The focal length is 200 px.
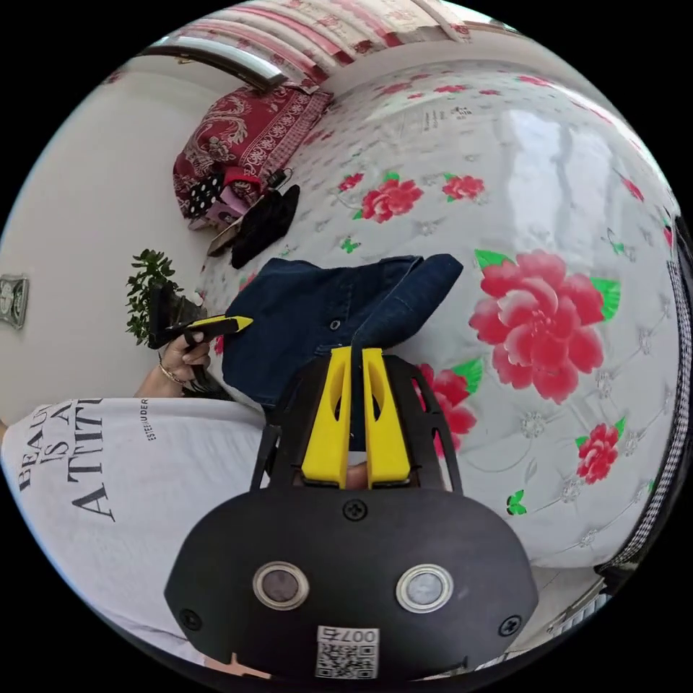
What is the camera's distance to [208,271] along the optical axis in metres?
1.27

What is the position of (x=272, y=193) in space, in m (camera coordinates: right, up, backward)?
(-0.347, 0.724, -0.707)

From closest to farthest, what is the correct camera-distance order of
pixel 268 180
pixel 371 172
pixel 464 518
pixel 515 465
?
pixel 464 518 → pixel 515 465 → pixel 371 172 → pixel 268 180

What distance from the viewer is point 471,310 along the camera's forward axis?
0.986 feet

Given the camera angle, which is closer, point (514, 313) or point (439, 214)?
point (514, 313)

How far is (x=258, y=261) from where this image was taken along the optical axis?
776 millimetres

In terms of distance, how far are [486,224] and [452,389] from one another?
327mm

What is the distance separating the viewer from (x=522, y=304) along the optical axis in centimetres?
24.9

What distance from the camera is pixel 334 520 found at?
0.140 feet

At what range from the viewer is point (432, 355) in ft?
1.08

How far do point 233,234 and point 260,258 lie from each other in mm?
504

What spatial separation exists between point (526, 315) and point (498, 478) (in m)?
0.26

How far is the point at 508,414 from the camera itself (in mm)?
241

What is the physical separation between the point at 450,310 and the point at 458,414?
17.6 cm

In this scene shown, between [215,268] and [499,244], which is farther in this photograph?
[215,268]

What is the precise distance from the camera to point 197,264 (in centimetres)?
130.5

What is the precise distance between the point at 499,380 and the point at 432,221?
34.7 cm

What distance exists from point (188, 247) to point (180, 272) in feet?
0.70

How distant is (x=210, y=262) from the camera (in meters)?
1.28

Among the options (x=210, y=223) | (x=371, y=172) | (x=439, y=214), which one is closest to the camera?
(x=439, y=214)

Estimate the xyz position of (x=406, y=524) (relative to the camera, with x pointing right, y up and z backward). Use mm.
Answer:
(15, -45, -41)

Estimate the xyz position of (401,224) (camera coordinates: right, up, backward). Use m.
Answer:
(0.123, 0.300, -0.405)
